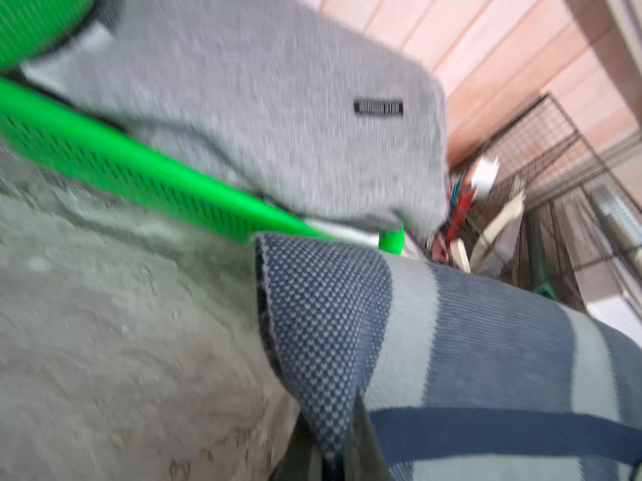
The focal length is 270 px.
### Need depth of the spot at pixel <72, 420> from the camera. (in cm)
17.0 centimetres.

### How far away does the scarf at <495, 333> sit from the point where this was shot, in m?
0.128 metres.

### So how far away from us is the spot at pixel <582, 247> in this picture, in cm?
39.9 centimetres.

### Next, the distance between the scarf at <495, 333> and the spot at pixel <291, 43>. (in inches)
10.7 inches.

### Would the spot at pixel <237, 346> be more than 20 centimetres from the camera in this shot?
Yes.

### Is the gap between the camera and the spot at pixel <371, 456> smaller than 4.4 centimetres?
No.

